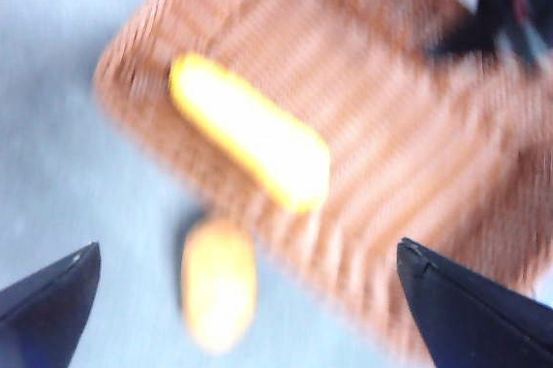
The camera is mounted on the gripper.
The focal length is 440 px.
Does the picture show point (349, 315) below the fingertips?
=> yes
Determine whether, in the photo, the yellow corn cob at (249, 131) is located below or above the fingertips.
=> above
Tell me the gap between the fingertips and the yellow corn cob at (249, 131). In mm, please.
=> 185
